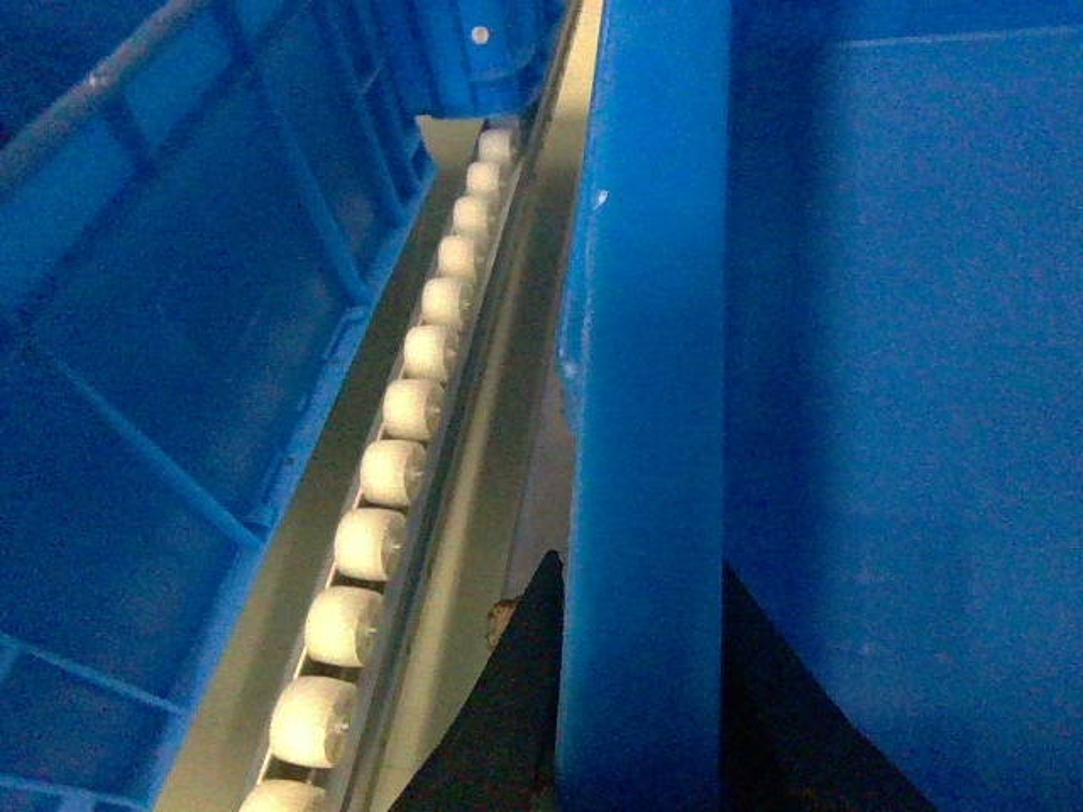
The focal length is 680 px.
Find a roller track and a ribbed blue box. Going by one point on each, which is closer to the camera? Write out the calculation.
Roller track: pixel (400, 464), depth ~ 31.2 cm
Ribbed blue box: pixel (153, 423), depth ~ 22.3 cm
Compare the depths: 22.3 < 31.2
Closer to the camera: ribbed blue box
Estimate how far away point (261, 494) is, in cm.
28.8
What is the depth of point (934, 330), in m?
0.236
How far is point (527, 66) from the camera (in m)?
0.408
